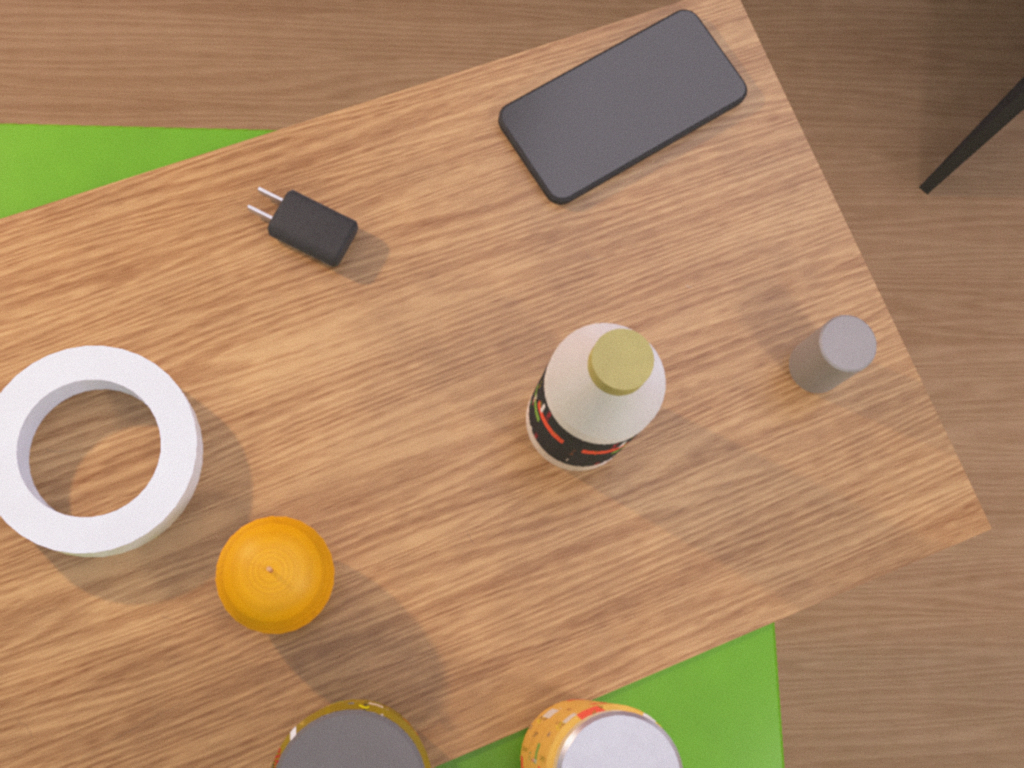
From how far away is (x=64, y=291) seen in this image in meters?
0.70

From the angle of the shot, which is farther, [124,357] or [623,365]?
[124,357]

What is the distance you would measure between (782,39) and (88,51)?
852 mm

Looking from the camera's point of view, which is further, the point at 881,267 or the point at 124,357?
the point at 881,267

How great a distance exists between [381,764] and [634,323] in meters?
0.30

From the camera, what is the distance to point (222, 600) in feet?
2.07

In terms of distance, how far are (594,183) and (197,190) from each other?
0.780 ft

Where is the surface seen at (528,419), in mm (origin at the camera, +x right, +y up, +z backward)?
(9, -20, -695)

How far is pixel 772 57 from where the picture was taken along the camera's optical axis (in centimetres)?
152.7

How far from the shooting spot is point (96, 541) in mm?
643

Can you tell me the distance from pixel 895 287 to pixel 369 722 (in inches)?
42.73

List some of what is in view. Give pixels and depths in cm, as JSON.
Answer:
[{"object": "bottle", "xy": [595, 396], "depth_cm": 58.9}, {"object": "phone", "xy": [621, 106], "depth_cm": 75.0}]

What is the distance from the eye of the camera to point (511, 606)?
0.68 meters

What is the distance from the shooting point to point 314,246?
0.70 metres

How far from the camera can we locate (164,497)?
2.139 ft

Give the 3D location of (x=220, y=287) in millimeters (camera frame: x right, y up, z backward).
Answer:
(-170, 56, -707)

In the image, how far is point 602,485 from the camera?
0.70 metres

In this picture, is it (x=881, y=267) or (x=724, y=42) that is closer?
(x=724, y=42)
